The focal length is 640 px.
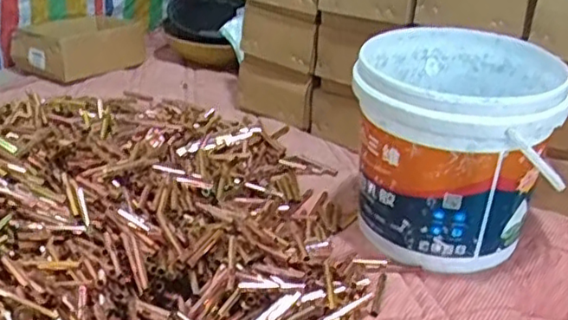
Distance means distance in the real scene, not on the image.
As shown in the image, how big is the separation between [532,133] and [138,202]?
38.4cm

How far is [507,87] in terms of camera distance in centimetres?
70.7

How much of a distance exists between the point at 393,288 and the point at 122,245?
0.258 meters

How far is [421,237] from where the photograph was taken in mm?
635

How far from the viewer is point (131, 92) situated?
3.377 feet

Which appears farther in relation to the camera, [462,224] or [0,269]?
[462,224]

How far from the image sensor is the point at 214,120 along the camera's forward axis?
0.853m

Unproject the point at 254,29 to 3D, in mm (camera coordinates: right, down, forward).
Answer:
(-42, -185, 907)

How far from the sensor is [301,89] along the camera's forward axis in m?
0.898

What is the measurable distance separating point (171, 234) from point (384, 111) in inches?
9.08

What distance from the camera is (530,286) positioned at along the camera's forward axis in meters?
0.647

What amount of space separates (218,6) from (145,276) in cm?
71.6

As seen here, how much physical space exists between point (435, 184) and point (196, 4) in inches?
28.25

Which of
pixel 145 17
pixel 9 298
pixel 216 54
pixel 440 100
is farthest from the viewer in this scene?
pixel 145 17

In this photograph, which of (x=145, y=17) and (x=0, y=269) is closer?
(x=0, y=269)

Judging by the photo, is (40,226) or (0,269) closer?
(0,269)

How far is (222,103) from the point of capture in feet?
3.256

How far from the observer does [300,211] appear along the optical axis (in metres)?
0.729

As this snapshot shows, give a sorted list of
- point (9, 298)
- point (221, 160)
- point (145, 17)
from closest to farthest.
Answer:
point (9, 298) → point (221, 160) → point (145, 17)

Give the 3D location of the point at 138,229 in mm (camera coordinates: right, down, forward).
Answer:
(-139, 66, 617)

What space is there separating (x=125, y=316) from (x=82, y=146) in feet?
0.787

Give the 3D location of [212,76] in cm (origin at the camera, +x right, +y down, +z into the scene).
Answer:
(-11.9, -13.8, 107.0)

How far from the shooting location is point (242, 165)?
77.5 cm
